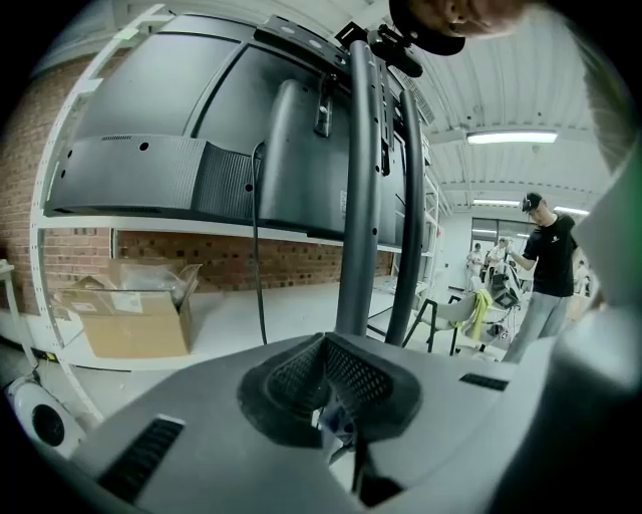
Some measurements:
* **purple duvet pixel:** Not in view.
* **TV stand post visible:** True.
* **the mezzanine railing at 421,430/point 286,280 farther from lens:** No mezzanine railing visible.
